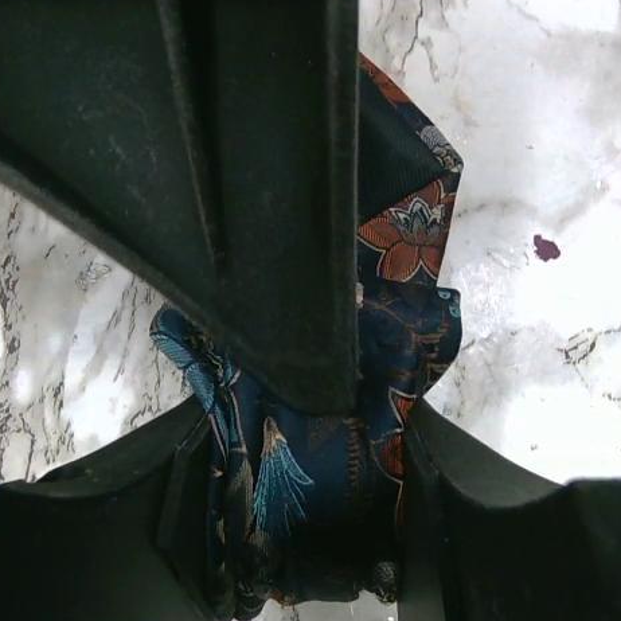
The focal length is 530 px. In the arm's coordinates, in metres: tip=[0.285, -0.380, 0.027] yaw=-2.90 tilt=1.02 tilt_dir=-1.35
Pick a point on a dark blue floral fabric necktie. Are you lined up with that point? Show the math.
Dark blue floral fabric necktie: at (307, 511)
Spot straight below the gripper: (313, 384)
Error right in the picture ≈ 0.000 m
Error up in the picture ≈ -0.026 m
Picture right, in the arm's axes = (cos(yaw), sin(yaw)) = (cos(-2.90), sin(-2.90)) = (-0.971, -0.239)
Picture up, in the arm's axes = (-sin(yaw), cos(yaw)) = (0.239, -0.971)
Move = error right × picture right + error up × picture up = 0.000 × (-0.971, -0.239) + (-0.026) × (0.239, -0.971) = (-0.006, 0.025) m
Goal = tip + move = (0.285, -0.380) + (-0.006, 0.025) = (0.279, -0.355) m
Length of the move = √((-0.006)² + 0.025²) = 0.026 m
Lined up (within 0.02 m)? 0.026 ≥ 0.02, so no
